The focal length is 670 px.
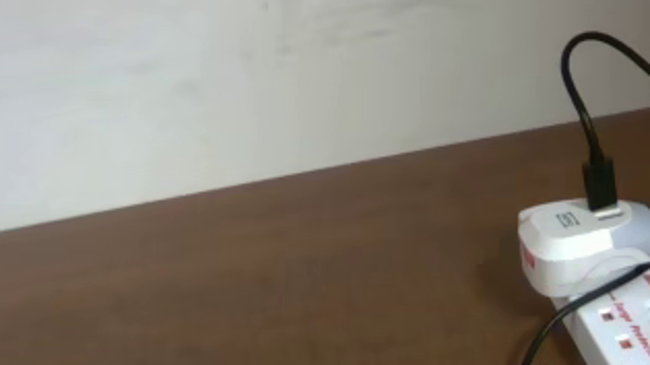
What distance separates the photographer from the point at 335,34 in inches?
22.98

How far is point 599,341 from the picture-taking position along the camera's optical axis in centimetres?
31.5

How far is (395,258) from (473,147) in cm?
19.1

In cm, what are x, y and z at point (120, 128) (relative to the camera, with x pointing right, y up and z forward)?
(-18.2, 4.7, 60.9)

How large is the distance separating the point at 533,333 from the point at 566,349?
0.023 metres

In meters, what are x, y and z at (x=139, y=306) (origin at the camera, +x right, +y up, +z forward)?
(-0.132, -0.089, 0.475)

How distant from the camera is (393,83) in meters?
0.603

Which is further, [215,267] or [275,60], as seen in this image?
[275,60]

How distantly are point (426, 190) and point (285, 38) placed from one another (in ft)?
0.580

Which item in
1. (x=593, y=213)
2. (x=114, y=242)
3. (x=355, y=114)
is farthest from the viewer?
(x=355, y=114)

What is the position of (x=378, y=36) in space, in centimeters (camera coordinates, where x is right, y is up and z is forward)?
(4.6, 12.5, 58.6)

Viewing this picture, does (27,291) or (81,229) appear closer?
(27,291)

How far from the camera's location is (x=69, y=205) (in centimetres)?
63.6

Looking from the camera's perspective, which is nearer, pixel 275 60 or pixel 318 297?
pixel 318 297

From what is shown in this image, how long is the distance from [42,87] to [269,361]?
347 millimetres

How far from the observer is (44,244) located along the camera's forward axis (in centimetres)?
59.8

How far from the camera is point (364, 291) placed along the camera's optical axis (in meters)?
0.437

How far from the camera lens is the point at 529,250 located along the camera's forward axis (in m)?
0.356

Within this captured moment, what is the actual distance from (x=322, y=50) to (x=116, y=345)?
30.0 centimetres

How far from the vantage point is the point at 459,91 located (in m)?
0.608

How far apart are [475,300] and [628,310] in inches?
3.82

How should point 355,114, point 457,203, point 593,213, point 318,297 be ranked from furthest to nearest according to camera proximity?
point 355,114 → point 457,203 → point 318,297 → point 593,213

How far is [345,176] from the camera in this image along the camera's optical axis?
0.609m
